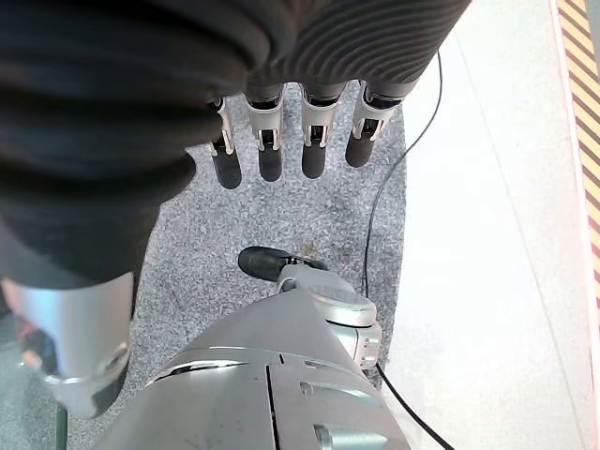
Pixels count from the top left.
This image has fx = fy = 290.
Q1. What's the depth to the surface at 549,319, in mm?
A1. 657 millimeters

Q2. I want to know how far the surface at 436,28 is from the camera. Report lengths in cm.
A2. 8.3 centimeters

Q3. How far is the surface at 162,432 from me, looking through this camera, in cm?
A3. 8.7 centimeters

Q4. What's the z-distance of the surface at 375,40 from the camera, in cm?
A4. 8.4 centimeters

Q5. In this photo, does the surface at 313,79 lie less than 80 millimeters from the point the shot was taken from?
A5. no

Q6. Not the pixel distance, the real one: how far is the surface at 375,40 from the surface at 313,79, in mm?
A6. 24 millimeters

